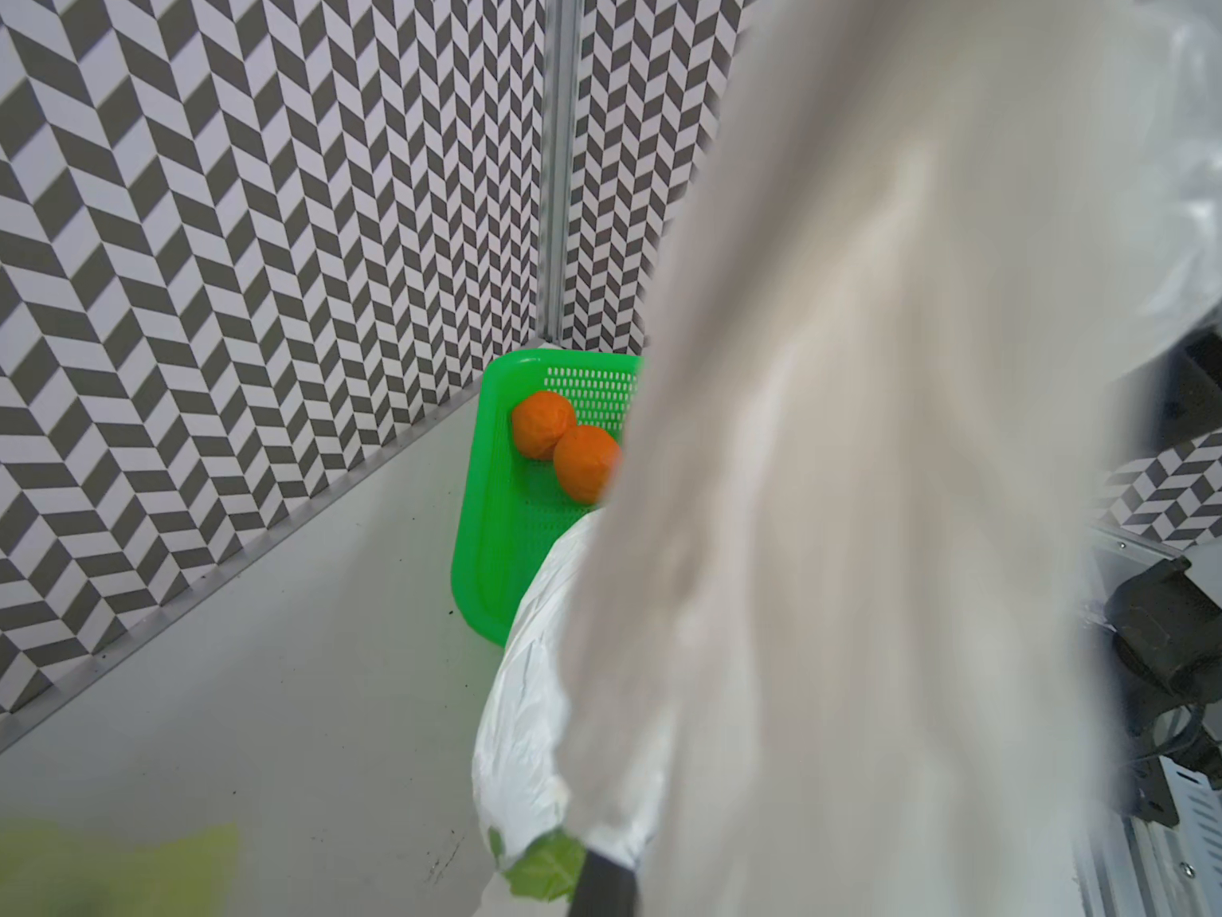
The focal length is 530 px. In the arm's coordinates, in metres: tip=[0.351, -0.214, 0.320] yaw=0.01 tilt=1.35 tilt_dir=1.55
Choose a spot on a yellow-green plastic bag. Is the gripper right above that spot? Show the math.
Yellow-green plastic bag: at (11, 862)
Spot straight below the gripper: (616, 778)
Gap right in the image ~ -0.316 m
Gap up in the image ~ 0.065 m, after correcting for the viewing angle (in raw pixels, the point is below the landing spot)
Image right, in the arm's axes = (cos(yaw), sin(yaw)) = (cos(0.01), sin(0.01)) = (1.000, 0.010)
Image up, in the arm's axes = (-sin(yaw), cos(yaw)) = (-0.010, 1.000)
Move = gap right * image right + gap up * image up = -0.316 * (1.000, 0.010) + 0.065 * (-0.010, 1.000) = (-0.317, 0.062) m
Target = tip + move = (0.351, -0.214) + (-0.317, 0.062) = (0.034, -0.152) m
Distance to move = sqrt((-0.317)**2 + 0.062**2) = 0.323 m
Lined up (within 0.02 m)? 0.323 >= 0.02, so no
